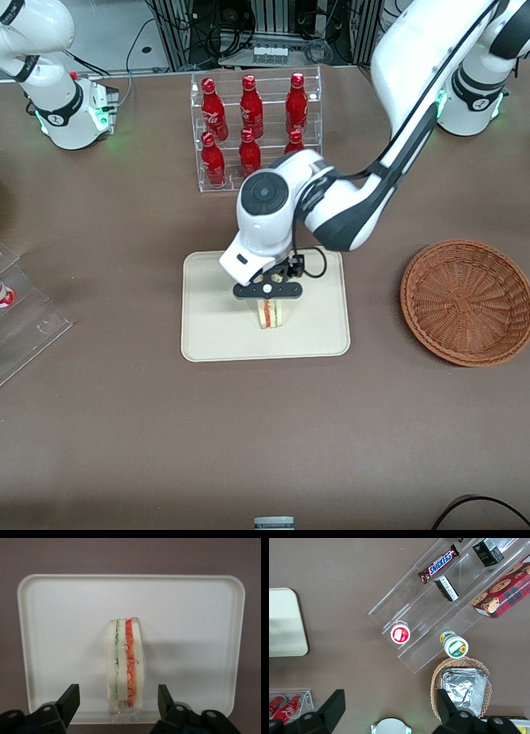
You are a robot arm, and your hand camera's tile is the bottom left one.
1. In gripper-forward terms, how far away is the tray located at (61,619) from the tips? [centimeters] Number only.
12.3
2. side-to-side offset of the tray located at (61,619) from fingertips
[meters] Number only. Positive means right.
-0.109
